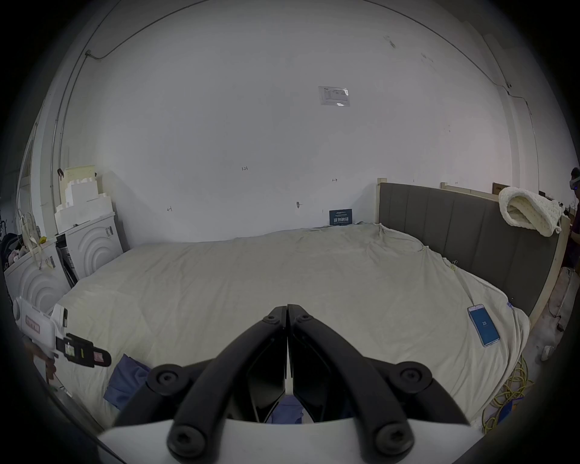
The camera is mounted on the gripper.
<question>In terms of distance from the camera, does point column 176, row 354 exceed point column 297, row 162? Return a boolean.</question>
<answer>False</answer>
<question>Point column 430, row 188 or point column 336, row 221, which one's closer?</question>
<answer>point column 430, row 188</answer>
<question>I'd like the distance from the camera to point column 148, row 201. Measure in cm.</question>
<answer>105.3</answer>
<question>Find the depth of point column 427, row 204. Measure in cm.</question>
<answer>63.1</answer>
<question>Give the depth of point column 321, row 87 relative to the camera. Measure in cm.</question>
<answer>92.5</answer>
